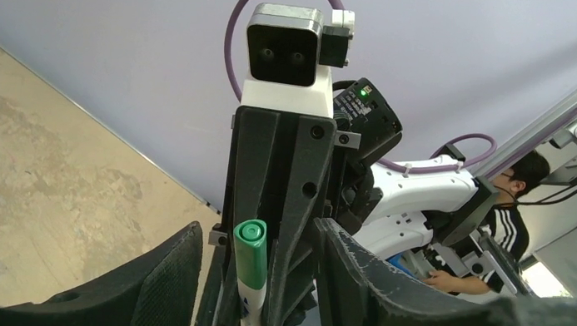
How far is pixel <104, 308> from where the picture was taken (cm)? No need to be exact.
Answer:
6 centimeters
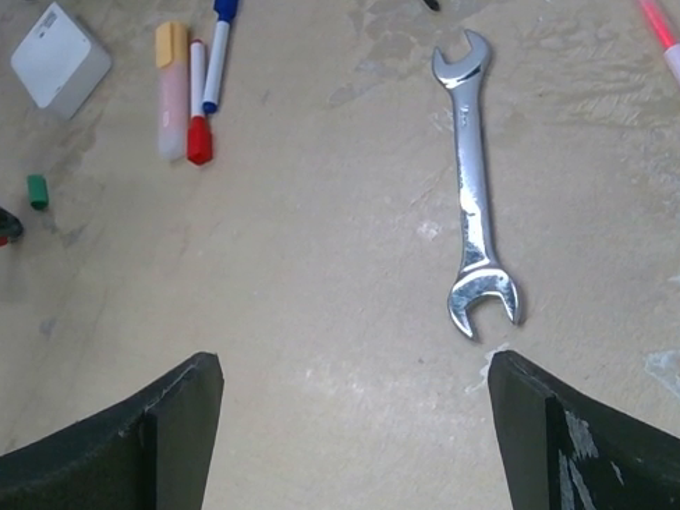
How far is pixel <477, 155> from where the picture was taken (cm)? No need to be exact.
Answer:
31 centimeters
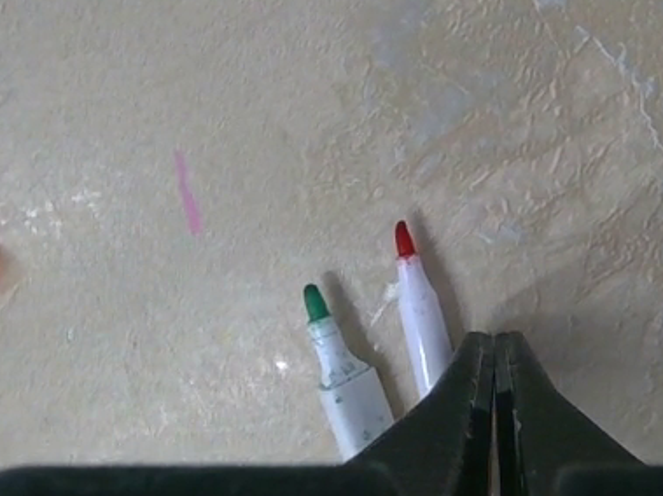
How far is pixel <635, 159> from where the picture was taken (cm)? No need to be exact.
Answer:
13 centimeters
